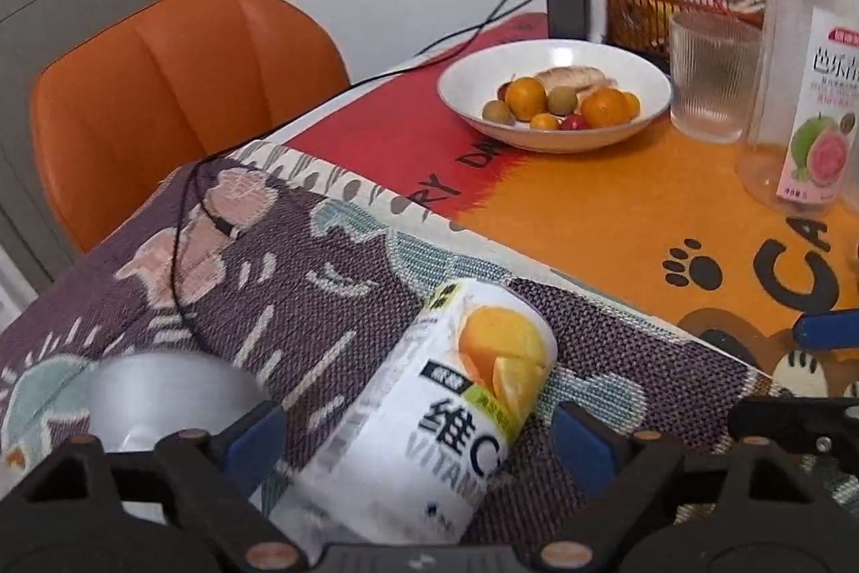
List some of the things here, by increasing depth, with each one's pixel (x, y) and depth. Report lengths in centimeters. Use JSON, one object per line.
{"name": "clear drinking glass", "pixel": [714, 58], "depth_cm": 30.9}
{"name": "orange fruit", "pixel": [605, 107], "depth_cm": 34.9}
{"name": "orange fruit", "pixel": [546, 121], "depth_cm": 36.1}
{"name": "orange fruit", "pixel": [526, 97], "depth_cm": 37.8}
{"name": "white bowl", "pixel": [473, 80], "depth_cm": 42.7}

